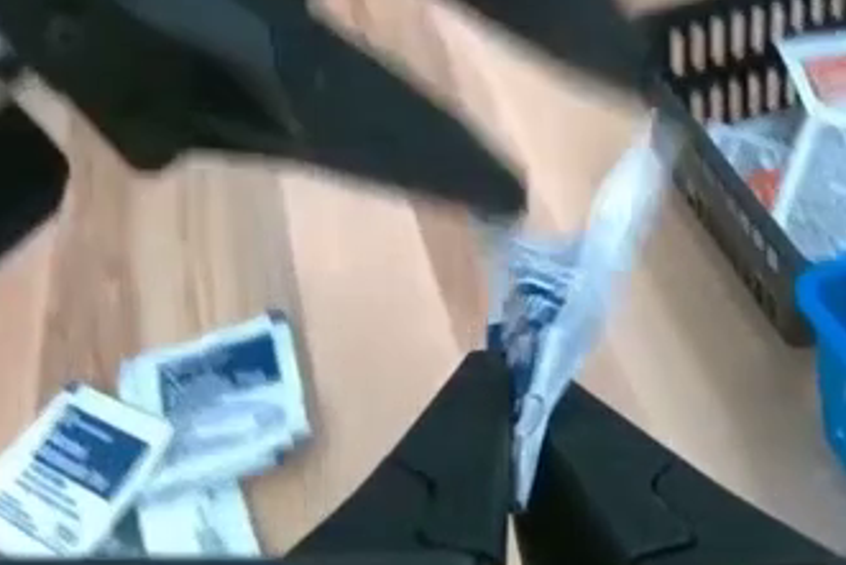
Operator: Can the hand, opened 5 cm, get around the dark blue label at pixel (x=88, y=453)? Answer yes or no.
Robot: yes
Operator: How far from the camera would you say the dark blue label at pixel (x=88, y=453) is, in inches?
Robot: 9.5 in
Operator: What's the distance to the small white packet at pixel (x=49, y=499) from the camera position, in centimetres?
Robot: 23.4 cm
